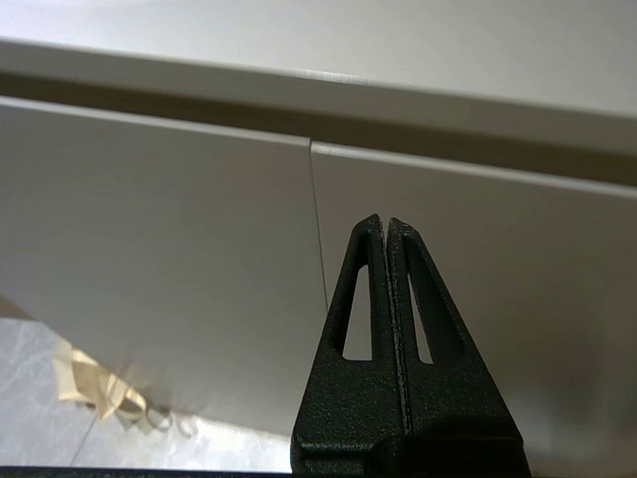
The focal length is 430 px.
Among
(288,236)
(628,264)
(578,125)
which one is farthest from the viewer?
(288,236)

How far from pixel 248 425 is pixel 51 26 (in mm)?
969

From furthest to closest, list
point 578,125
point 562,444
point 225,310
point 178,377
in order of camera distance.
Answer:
point 178,377, point 562,444, point 225,310, point 578,125

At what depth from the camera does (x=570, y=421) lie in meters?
0.553

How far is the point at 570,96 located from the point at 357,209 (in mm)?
149

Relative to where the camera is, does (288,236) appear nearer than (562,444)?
Yes

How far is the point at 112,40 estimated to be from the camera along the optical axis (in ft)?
0.862

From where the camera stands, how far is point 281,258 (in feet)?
1.291

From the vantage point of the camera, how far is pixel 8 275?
59.7 centimetres

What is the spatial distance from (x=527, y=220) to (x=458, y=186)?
54mm

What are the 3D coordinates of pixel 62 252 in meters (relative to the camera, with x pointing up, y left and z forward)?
(-0.015, 0.282, 0.497)

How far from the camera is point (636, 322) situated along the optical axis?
13.10 inches

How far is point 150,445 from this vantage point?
106.7cm

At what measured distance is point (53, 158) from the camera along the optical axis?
1.158ft

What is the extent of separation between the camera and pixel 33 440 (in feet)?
3.629

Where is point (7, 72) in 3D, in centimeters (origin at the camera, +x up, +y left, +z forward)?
(10.7, 19.9, 29.3)

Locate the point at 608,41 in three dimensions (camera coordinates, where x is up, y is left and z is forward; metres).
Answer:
(0.112, -0.164, 0.233)

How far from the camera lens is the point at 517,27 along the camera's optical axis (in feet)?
0.806

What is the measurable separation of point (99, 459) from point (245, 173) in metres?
1.047

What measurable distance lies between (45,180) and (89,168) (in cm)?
5.9

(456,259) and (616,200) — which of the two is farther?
(456,259)

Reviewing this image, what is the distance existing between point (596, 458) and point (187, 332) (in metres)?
0.676
